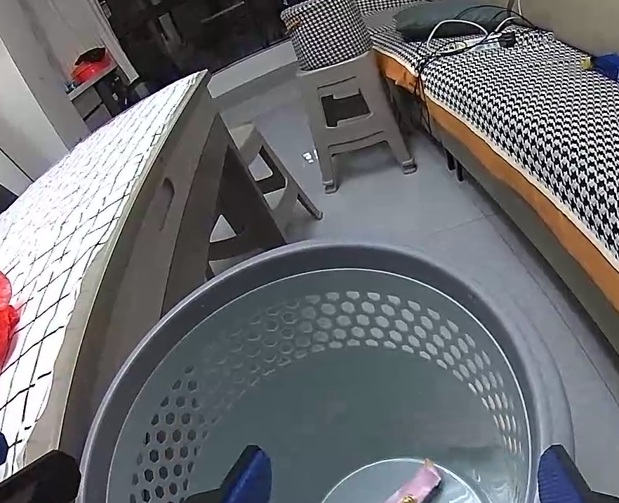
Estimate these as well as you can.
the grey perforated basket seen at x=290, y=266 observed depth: 28 cm
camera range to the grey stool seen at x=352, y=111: 163 cm
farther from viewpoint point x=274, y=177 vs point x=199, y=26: point x=199, y=26
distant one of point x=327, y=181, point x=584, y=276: point x=327, y=181
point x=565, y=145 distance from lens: 67 cm
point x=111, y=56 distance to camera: 316 cm
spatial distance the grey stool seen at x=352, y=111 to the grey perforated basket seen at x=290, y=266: 147 cm
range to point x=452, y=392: 26 cm
